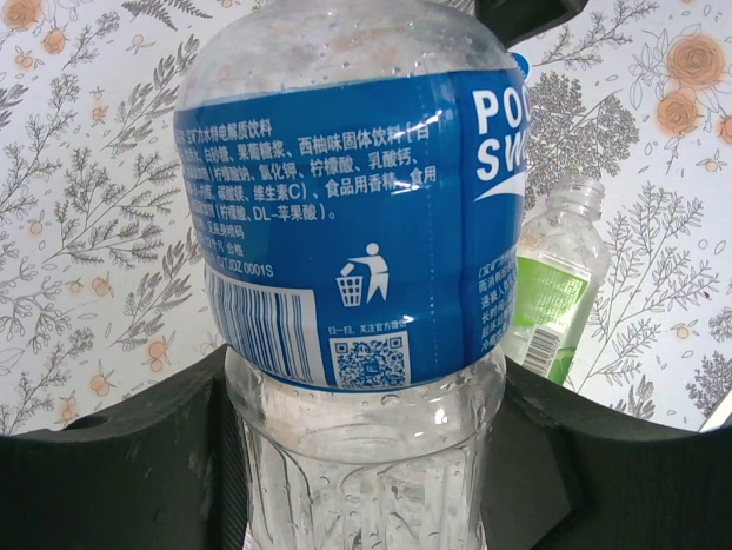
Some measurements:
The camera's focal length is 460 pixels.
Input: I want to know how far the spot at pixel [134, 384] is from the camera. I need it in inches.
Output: about 12.5 in
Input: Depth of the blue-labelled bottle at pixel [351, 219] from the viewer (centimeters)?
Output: about 6.2 cm
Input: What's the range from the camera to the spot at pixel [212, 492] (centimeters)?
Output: about 9.4 cm
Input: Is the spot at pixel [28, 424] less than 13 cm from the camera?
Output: no
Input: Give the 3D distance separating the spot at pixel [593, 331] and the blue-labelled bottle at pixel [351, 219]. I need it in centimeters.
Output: about 29.8 cm
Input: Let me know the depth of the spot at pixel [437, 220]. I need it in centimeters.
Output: about 6.4 cm
